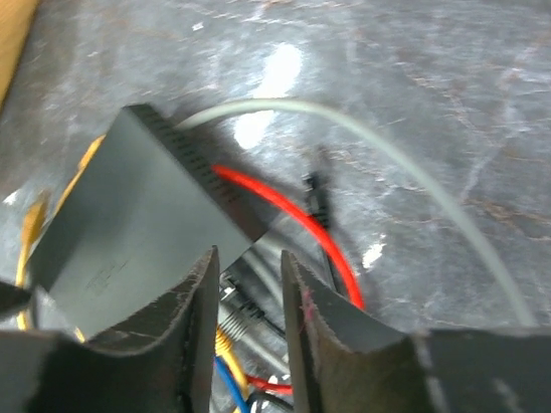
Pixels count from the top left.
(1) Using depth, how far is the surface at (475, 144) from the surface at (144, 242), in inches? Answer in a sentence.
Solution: It's about 7.1 inches.
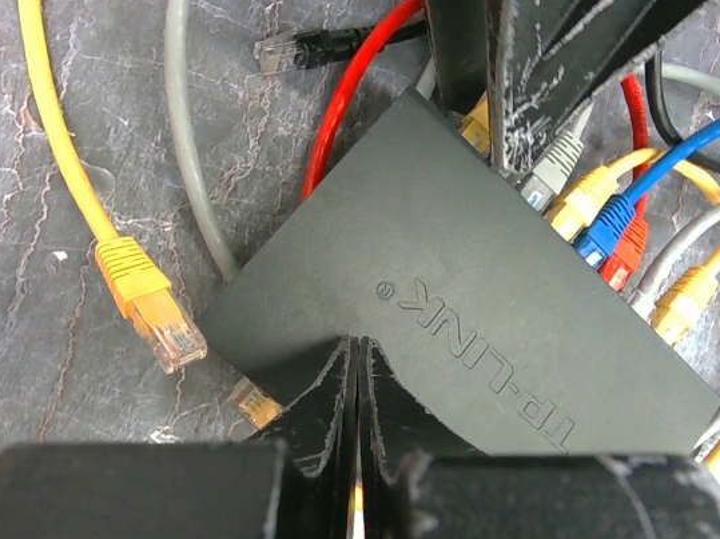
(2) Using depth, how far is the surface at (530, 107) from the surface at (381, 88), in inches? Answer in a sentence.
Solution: It's about 2.7 inches.
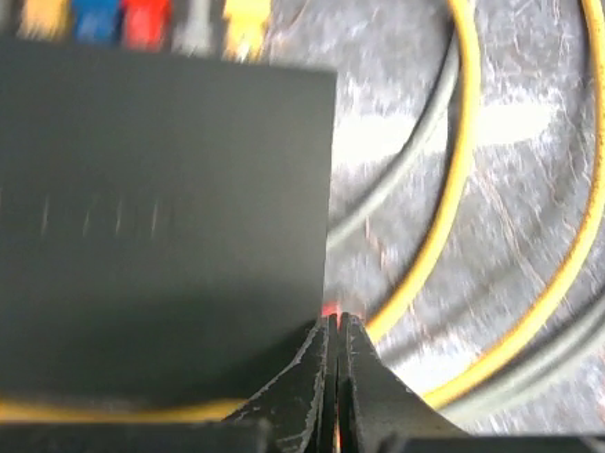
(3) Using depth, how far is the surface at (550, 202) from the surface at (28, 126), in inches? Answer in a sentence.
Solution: It's about 6.9 inches.
